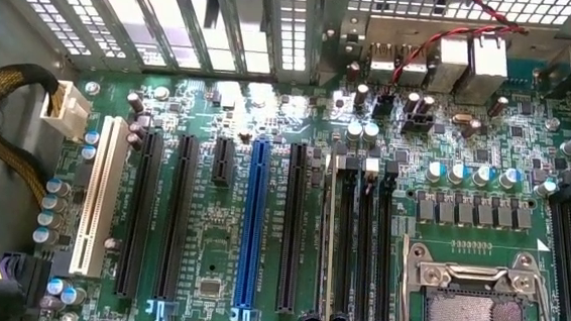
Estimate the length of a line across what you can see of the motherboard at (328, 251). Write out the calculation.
Physical span ≈ 26.8 cm
Endpoints: (48, 259), (554, 245)
Span in pixels = √((554 - 48)² + (259 - 245)²) = 506 px
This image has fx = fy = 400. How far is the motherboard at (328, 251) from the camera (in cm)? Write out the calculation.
Depth = focal length · physical span / span in pixels = 400 · 26.8 / 506 = 21.2 cm
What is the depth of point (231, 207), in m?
0.215
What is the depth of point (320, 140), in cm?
22.6
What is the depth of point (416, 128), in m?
0.223
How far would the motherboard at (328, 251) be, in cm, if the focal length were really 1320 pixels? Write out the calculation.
Depth = focal length · physical span / span in pixels = 1320 · 26.8 / 506 = 69.9 cm
